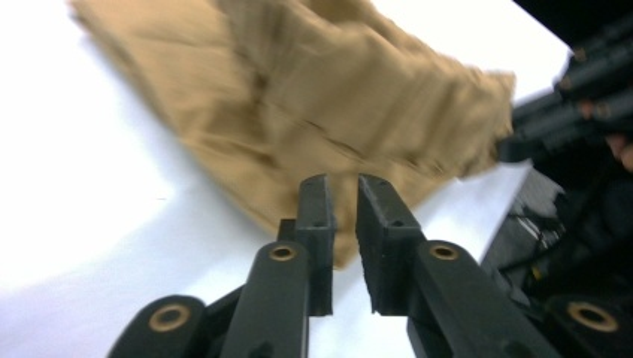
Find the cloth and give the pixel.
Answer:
(321,96)

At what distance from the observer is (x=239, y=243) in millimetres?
162

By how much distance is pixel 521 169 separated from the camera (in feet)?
0.888

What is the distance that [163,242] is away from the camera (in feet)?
0.490

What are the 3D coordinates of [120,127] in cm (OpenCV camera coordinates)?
(-10.1, -2.7, 16.5)

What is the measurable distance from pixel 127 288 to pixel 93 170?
0.192 ft

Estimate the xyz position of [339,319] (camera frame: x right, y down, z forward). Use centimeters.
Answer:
(1.2, 7.1, 16.3)

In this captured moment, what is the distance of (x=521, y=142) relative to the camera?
0.556 ft

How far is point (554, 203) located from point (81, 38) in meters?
0.940

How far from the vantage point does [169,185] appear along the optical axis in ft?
0.530

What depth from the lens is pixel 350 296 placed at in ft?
0.558

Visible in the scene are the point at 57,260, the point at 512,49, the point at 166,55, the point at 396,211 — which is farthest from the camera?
the point at 512,49

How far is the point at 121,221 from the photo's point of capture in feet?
0.482

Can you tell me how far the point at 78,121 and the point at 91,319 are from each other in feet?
0.312

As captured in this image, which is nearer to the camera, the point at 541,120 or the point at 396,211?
the point at 396,211

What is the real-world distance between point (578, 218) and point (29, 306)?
90.0 centimetres

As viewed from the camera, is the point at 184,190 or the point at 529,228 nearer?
the point at 184,190

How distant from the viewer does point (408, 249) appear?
0.072 metres
